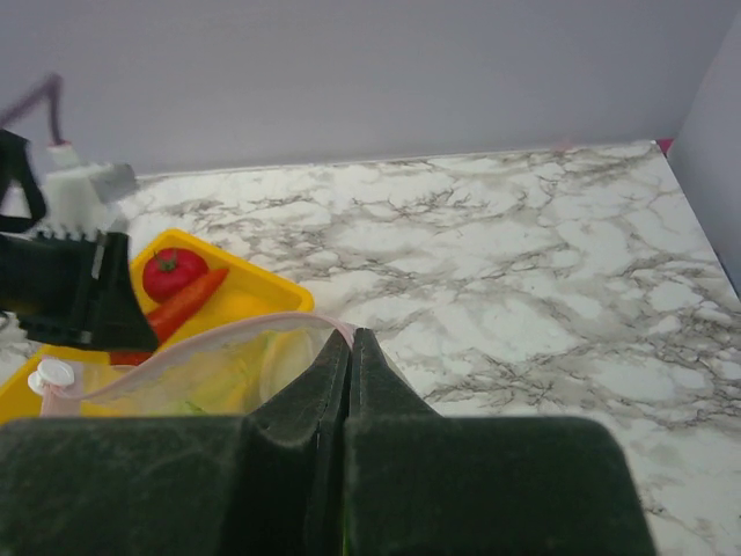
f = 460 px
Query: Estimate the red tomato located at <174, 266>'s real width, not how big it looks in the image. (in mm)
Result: Probably around 74 mm.
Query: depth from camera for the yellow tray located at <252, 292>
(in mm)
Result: The depth is 584 mm.
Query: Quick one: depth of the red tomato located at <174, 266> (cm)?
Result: 55.1 cm from the camera.
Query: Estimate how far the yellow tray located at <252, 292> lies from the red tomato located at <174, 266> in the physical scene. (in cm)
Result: Around 9.9 cm.
